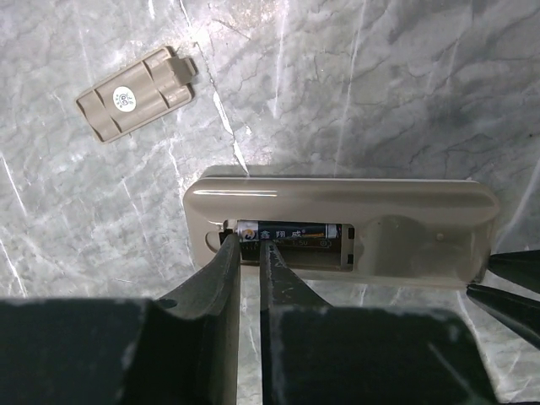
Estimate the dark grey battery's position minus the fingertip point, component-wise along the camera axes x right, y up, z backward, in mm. (-2, 6, 3)
